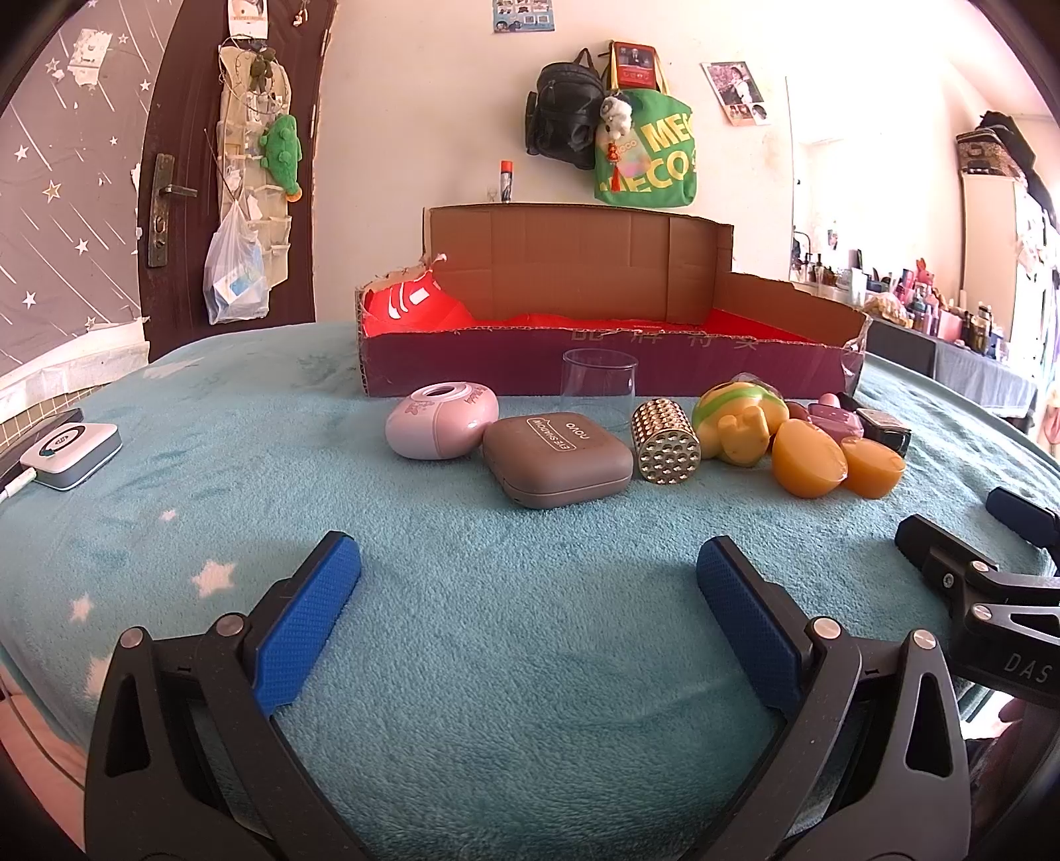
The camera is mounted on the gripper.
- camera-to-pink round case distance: 15.5 cm.
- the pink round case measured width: 4.5 cm.
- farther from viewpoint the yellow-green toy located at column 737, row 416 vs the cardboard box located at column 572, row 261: The cardboard box.
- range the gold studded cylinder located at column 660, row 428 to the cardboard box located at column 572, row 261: 35.1 cm.
